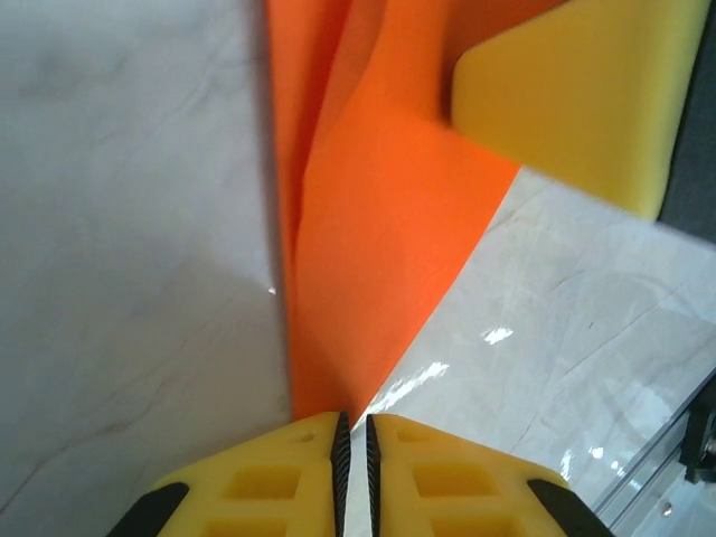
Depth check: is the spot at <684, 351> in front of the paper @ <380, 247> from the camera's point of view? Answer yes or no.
no
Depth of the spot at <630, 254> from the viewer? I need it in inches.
6.2in
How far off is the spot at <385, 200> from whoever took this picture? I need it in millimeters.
84mm
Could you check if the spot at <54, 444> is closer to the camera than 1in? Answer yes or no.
no
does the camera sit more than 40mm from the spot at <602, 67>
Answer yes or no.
yes
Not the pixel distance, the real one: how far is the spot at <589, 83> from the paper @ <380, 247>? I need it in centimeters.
4.4cm
